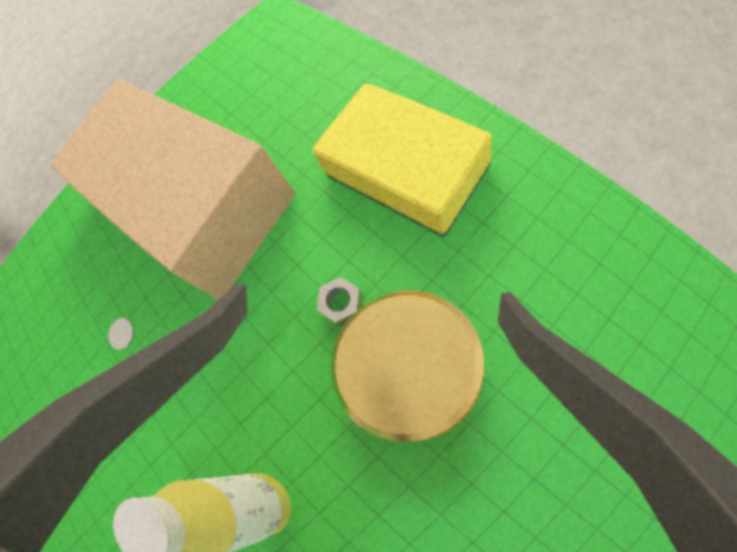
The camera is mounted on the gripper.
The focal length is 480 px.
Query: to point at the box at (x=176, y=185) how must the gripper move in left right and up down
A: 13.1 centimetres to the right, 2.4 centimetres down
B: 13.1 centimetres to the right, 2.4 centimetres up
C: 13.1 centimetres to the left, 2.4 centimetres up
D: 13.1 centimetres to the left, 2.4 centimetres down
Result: C
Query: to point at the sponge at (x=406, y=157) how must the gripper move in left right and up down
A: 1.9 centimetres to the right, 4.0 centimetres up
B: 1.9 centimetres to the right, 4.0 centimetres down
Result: A
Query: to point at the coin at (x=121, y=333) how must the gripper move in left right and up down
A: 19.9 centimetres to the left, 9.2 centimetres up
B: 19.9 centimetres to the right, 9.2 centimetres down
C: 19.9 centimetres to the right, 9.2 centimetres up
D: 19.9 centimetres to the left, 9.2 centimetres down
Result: D
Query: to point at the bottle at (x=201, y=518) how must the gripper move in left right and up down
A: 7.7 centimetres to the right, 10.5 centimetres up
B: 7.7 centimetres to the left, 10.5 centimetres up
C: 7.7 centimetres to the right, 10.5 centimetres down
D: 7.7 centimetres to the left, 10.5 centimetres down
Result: D
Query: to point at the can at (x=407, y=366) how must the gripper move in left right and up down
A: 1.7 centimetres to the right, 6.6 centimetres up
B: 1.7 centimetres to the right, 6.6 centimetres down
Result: B
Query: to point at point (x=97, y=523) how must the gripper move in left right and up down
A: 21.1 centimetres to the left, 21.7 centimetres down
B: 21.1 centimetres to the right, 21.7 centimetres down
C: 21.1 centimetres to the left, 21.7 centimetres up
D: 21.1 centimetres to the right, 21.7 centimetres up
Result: A
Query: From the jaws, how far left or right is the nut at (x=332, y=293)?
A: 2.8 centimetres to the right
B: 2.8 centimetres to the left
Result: B
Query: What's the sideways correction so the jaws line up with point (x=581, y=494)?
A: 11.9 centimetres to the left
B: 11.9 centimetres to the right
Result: B
